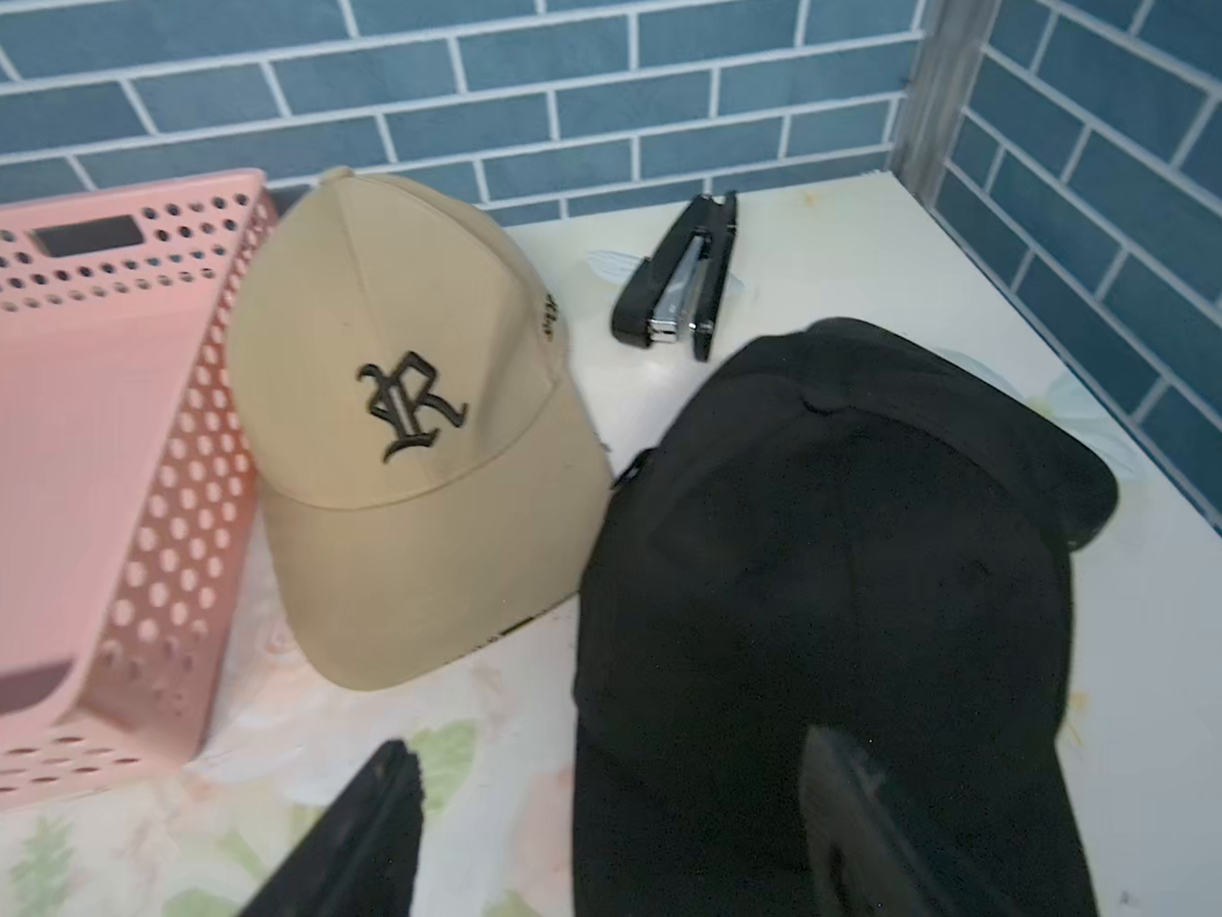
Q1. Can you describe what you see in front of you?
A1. I see a beige cap with a dark letter R, black headwear, a black stapler and a pink perforated basket on a pale floral surface, with blue brick-patterned walls behind.

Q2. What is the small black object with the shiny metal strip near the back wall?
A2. It is a stapler.

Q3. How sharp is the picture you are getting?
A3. Somewhat soft and slightly blurry

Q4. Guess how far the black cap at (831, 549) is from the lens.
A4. 192mm

